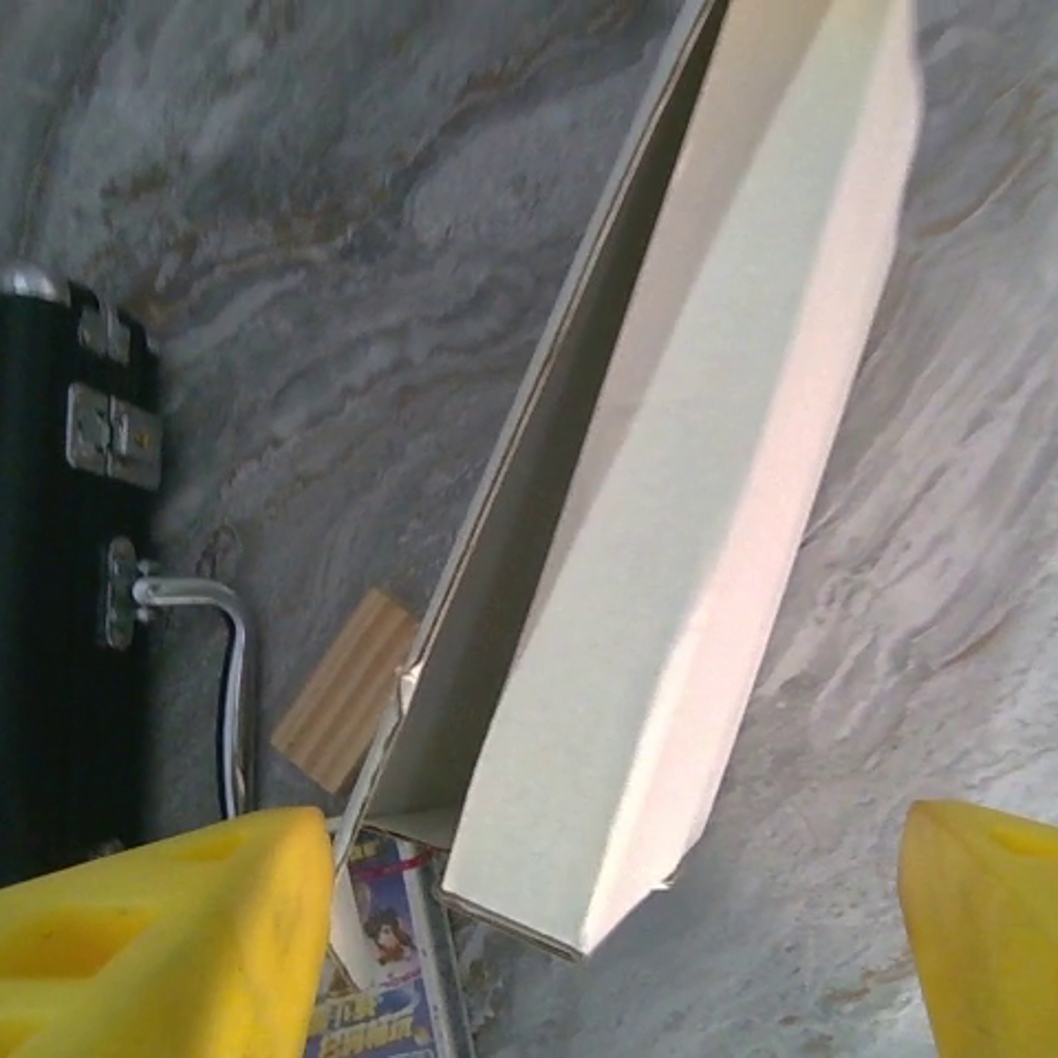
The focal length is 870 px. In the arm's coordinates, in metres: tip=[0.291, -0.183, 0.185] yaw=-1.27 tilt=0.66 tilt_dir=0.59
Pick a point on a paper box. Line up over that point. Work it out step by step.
Paper box: pixel (721, 441)
Going straight down, the gripper lands at: (699, 781)
Offset right in the picture: about 0.009 m
Offset up in the picture: about 0.059 m
Picture right, in the arm's axes = (cos(yaw), sin(yaw)) = (cos(-1.27), sin(-1.27)) = (0.296, -0.955)
Picture up, in the arm's axes = (-sin(yaw), cos(yaw)) = (0.955, 0.296)
Move = offset right * picture right + offset up * picture up = 0.009 * (0.296, -0.955) + 0.059 * (0.955, 0.296) = (0.059, 0.009) m
New position = tip + move = (0.291, -0.183) + (0.059, 0.009) = (0.350, -0.174) m
Distance to move = sqrt(0.059^2 + 0.009^2) = 0.060 m
Already lined up (within 0.02 m)? 0.060 >= 0.02, so no
